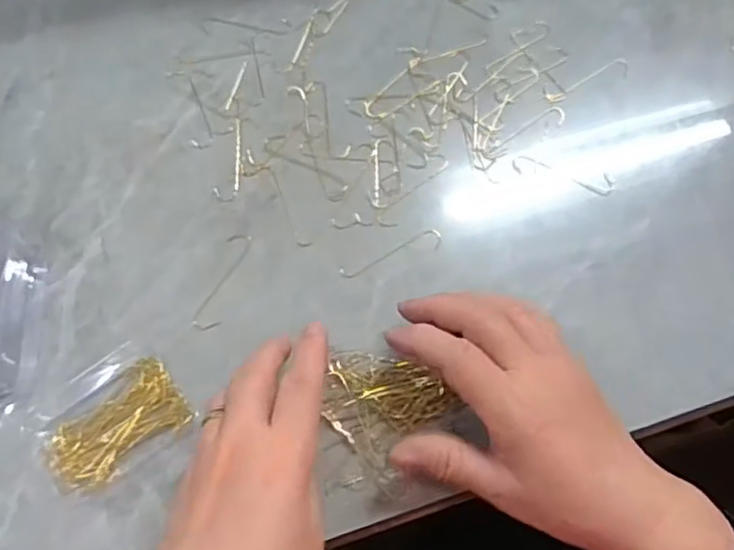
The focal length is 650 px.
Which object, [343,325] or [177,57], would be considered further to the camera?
[177,57]

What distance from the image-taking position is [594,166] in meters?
0.41

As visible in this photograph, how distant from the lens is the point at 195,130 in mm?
423

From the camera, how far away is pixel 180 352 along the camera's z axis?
1.183ft

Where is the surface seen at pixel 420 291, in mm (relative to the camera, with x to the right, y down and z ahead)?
(31, 10, 377)

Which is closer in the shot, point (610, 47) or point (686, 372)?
point (686, 372)

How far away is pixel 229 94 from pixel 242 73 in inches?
0.78

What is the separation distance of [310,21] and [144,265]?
211 mm

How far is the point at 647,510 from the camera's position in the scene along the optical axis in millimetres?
287

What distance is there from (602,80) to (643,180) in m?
0.08

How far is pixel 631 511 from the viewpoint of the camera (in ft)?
0.93

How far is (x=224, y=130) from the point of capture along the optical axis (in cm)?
42.5

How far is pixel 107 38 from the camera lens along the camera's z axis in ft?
1.50

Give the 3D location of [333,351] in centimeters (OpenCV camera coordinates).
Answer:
(-1.8, 4.2, 35.8)

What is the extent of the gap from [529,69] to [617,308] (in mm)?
176

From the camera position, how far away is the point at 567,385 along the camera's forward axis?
0.31 meters

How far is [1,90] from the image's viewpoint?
1.442 feet

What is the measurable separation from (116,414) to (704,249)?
34.7cm

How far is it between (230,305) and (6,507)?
15.5 centimetres

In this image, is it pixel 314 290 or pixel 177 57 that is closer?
pixel 314 290

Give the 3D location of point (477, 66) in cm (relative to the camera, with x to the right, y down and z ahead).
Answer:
(7.5, -14.2, 44.2)

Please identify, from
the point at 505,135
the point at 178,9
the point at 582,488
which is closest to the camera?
the point at 582,488

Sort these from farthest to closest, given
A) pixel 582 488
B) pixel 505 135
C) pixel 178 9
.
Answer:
pixel 178 9 → pixel 505 135 → pixel 582 488
